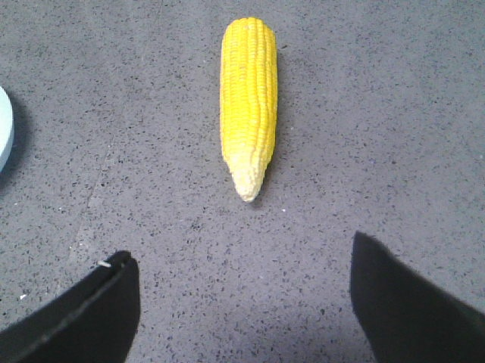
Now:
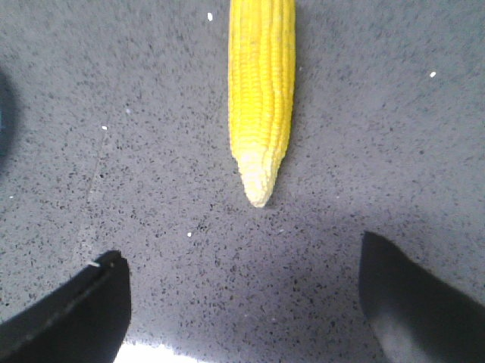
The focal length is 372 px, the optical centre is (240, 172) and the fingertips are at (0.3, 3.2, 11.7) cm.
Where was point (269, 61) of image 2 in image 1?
[255, 81]
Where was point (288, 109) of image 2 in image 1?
[272, 120]
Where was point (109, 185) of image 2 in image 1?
[109, 192]
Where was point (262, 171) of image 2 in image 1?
[250, 167]
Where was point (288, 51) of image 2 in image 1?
[271, 77]
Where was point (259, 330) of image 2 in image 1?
[250, 318]
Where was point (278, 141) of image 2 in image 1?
[264, 144]
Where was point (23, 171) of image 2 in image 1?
[29, 181]
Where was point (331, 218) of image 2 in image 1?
[316, 218]
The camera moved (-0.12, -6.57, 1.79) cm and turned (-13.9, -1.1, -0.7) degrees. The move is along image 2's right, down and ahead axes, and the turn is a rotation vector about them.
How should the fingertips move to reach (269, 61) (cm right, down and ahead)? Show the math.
Same point in image 1: (255, 81)
Lens distortion: small
Without the rotation = (255, 81) rotated by (13.9, 1.1, 0.7) degrees = (266, -23)
Disparity in y = -23 - 61 = -84 px
Pixels from centre = -23 - 172 = -195 px
Depth = (focal length * move down - pixels from centre * move ahead) / disparity = (372 * (-6.57) - (-195) * 1.79) / (-84) = (-2444.04 - (-349.05)) / (-84) = -2094.99 / (-84) = 24.9 cm
Right of the camera = (x - centre x) * depth / focal length = (269 - 240) * 24.9 / 372 = 1.9 cm
Down from the camera = (y - centre y) * depth / focal length = (61 - 172) * 24.9 / 372 = -7.4 cm
From the fingertips = (right, down, depth) - fingertips = (1.9, -7.4, 24.9) - (0.3, 3.2, 11.7) = (1.6, -10.6, 13.2) cm
Would closing now pinch that exact spot? no
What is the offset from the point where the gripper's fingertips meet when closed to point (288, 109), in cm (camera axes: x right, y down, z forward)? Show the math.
Same point in image 1: (272, 120)
Lens distortion: small
Without the rotation = (272, 120) rotated by (13.9, 1.1, 0.7) degrees = (283, 23)
Disparity in y = 23 - 109 = -86 px
Pixels from centre = 23 - 172 = -149 px
Depth = (focal length * move down - pixels from centre * move ahead) / disparity = (372 * (-6.57) - (-149) * 1.79) / (-86) = (-2444.04 - (-266.71)) / (-86) = -2177.33 / (-86) = 25.3 cm
Right of the camera = (x - centre x) * depth / focal length = (288 - 240) * 25.3 / 372 = 3.3 cm
Down from the camera = (y - centre y) * depth / focal length = (109 - 172) * 25.3 / 372 = -4.3 cm
From the fingertips = (right, down, depth) - fingertips = (3.3, -4.3, 25.3) - (0.3, 3.2, 11.7) = (3.0, -7.5, 13.6) cm
Would closing now pinch that exact spot? no
